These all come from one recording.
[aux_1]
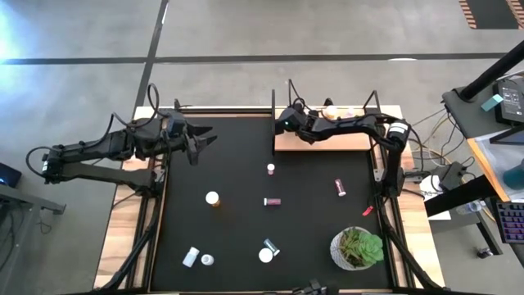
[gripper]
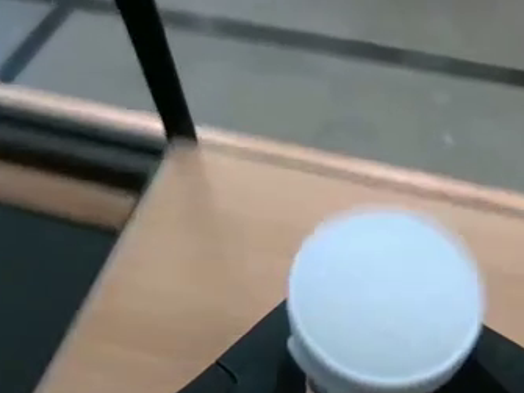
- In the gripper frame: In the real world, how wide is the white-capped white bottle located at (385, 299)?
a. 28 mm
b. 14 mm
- a
